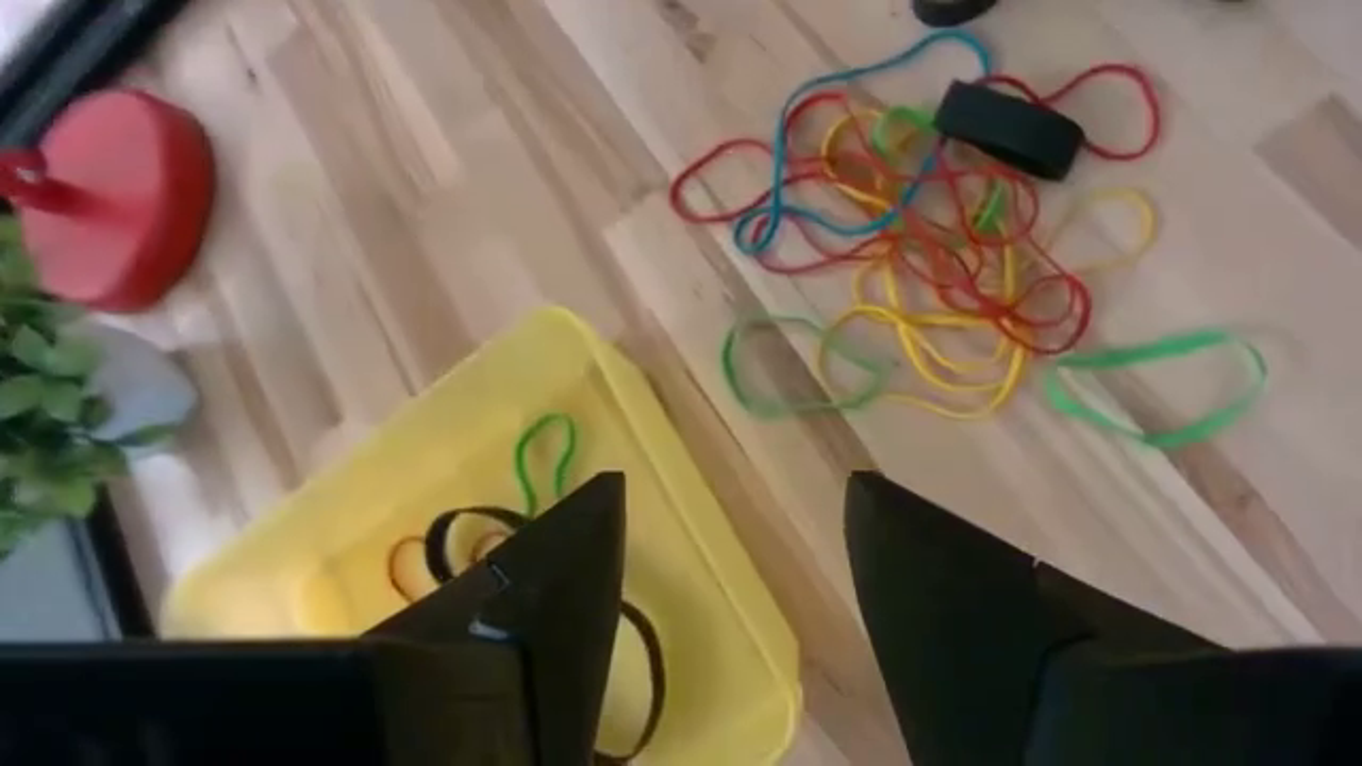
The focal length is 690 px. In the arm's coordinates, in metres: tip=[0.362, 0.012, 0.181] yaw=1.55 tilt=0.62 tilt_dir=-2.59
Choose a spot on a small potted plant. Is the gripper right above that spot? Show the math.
Small potted plant: at (96, 394)
Going straight down, the gripper lands at: (880, 502)
Gap right in the image ~ -0.370 m
Gap up in the image ~ 0.053 m
Image right, in the arm's axes = (cos(yaw), sin(yaw)) = (cos(1.55), sin(1.55)) = (0.021, 1.000)
Image up, in the arm's axes = (-sin(yaw), cos(yaw)) = (-1.000, 0.021)
Move = gap right * image right + gap up * image up = -0.370 * (0.021, 1.000) + 0.053 * (-1.000, 0.021) = (-0.061, -0.369) m
Target = tip + move = (0.362, 0.012) + (-0.061, -0.369) = (0.301, -0.357) m
Length of the move = sqrt((-0.061)**2 + (-0.369)**2) = 0.374 m
Lined up (within 0.02 m)? 0.374 >= 0.02, so no
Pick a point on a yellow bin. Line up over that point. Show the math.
Yellow bin: at (294, 581)
Going straight down, the gripper lands at: (880, 502)
Gap right in the image ~ -0.311 m
Gap up in the image ~ -0.043 m
Image right, in the arm's axes = (cos(yaw), sin(yaw)) = (cos(1.55), sin(1.55)) = (0.021, 1.000)
Image up, in the arm's axes = (-sin(yaw), cos(yaw)) = (-1.000, 0.021)
Move = gap right * image right + gap up * image up = -0.311 * (0.021, 1.000) + (-0.043) * (-1.000, 0.021) = (0.036, -0.312) m
Target = tip + move = (0.362, 0.012) + (0.036, -0.312) = (0.398, -0.300) m
Length of the move = sqrt(0.036**2 + (-0.312)**2) = 0.314 m
Lined up before the move (within 0.02 m)? 0.314 >= 0.02, so no
